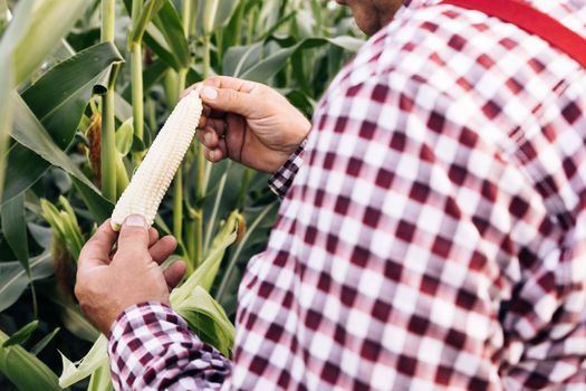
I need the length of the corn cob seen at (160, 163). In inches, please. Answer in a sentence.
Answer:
A ruler laid along the corn cob seen at (160, 163) would read about 7.3 in.
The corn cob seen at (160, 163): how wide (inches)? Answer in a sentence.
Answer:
To grasp the corn cob seen at (160, 163), the gripper must open about 1.5 in.
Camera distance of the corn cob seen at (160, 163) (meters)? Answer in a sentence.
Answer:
The z-distance from the camera to the corn cob seen at (160, 163) is 1.666 m.
